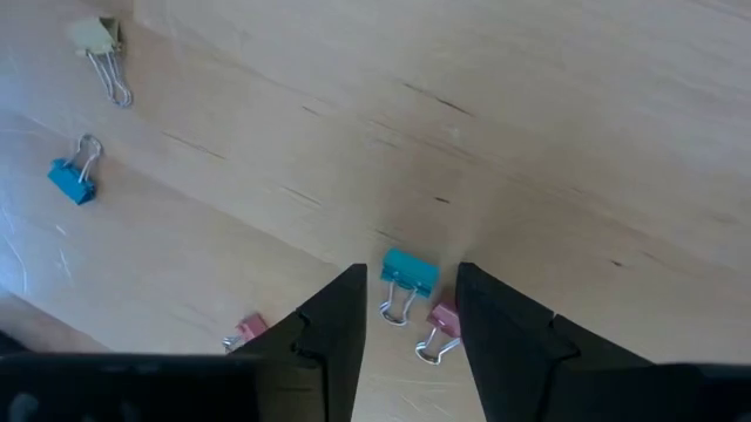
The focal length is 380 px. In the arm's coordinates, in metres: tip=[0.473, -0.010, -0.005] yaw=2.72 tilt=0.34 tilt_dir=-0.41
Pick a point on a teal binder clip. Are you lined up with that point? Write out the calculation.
Teal binder clip: at (408, 276)
Spot straight below the gripper: (413, 280)
Gap right in the image ≈ 0.001 m
Gap up in the image ≈ 0.006 m
Image right, in the arm's axes = (cos(yaw), sin(yaw)) = (cos(2.72), sin(2.72)) = (-0.912, 0.409)
Image up, in the arm's axes = (-sin(yaw), cos(yaw)) = (-0.409, -0.912)
Move = gap right * image right + gap up * image up = 0.001 * (-0.912, 0.409) + 0.006 * (-0.409, -0.912) = (-0.003, -0.005) m
Goal = tip + move = (0.473, -0.010) + (-0.003, -0.005) = (0.470, -0.015) m
Length of the move = sqrt((-0.003)^2 + (-0.005)^2) = 0.006 m
Lined up (within 0.02 m)? 0.006 < 0.02, so yes
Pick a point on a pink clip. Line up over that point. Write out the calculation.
Pink clip: at (440, 322)
Spot straight below the gripper: (413, 280)
Gap right in the image ≈ 0.009 m
Gap up in the image ≈ -0.009 m
Image right, in the arm's axes = (cos(yaw), sin(yaw)) = (cos(2.72), sin(2.72)) = (-0.912, 0.409)
Image up, in the arm's axes = (-sin(yaw), cos(yaw)) = (-0.409, -0.912)
Move = gap right * image right + gap up * image up = 0.009 * (-0.912, 0.409) + (-0.009) * (-0.409, -0.912) = (-0.005, 0.012) m
Goal = tip + move = (0.473, -0.010) + (-0.005, 0.012) = (0.468, 0.002) m
Length of the move = sqrt((-0.005)^2 + 0.012^2) = 0.013 m
Already lined up (within 0.02 m)? 0.013 < 0.02, so yes
